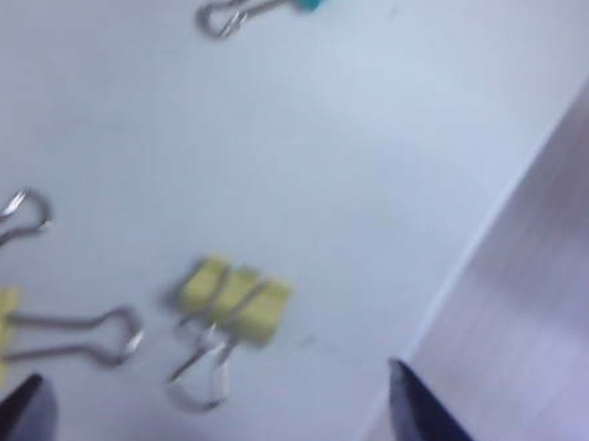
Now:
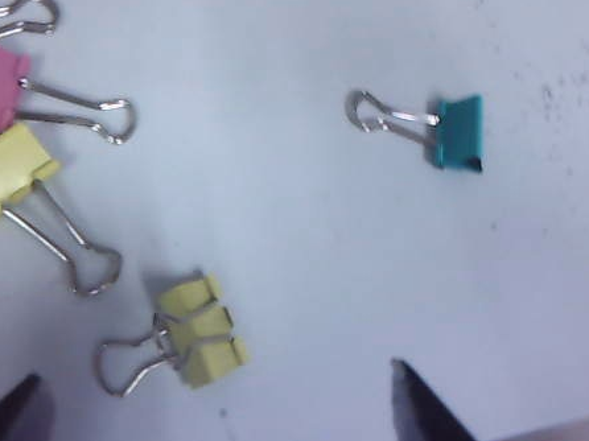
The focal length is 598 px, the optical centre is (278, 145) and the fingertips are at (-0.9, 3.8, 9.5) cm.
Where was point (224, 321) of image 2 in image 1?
[247, 278]
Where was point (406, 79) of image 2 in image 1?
out of view
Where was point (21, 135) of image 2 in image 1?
out of view
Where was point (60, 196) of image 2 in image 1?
[37, 309]
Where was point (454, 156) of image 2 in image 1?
out of view
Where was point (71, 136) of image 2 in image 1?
[4, 257]
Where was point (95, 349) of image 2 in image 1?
[169, 388]
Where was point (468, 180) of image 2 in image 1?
out of view
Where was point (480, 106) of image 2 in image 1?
out of view
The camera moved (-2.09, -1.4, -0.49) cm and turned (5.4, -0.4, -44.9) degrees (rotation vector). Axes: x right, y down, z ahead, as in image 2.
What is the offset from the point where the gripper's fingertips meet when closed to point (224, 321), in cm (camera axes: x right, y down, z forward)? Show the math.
Match in image 1: (247, 278)
Lens distortion: small
With the camera's turn undone = (247, 278) rotated by (-5.4, 0.4, 44.9) degrees = (142, 272)
Parallax in x = 142 - 224 = -82 px
Pixels from centre = 142 - 278 = -136 px
Depth = (focal length * move right - pixels from centre * move ahead) / parallax = (598 * (-2.09) - (-136) * (-0.49)) / (-82) = (-1249.82 - 66.64) / (-82) = -1316.46 / (-82) = 16.1 cm
Right of the camera = (x - centre x) * depth / focal length = (224 - 278) * 16.1 / 598 = -1.5 cm
Down from the camera = (y - centre y) * depth / focal length = (321 - 145) * 16.1 / 598 = 4.7 cm
Offset = (right, down, depth) - fingertips = (-1.5, 4.7, 16.1) - (-0.9, 3.8, 9.5) = (-0.6, 0.9, 6.6) cm
Between the fingers? no
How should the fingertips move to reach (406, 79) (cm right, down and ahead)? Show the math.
Match in image 1: out of view, so can't triangulate
Depth ≈ 21.8 cm
Right of the camera = (x - centre x) * depth / focal length = (406 - 278) * 21.8 / 598 = 4.7 cm
Down from the camera = (y - centre y) * depth / focal length = (79 - 145) * 21.8 / 598 = -2.4 cm
Offset = (right, down, depth) - fingertips = (4.7, -2.4, 21.8) - (-0.9, 3.8, 9.5) = (5.6, -6.2, 12.3) cm
Between the fingers? no
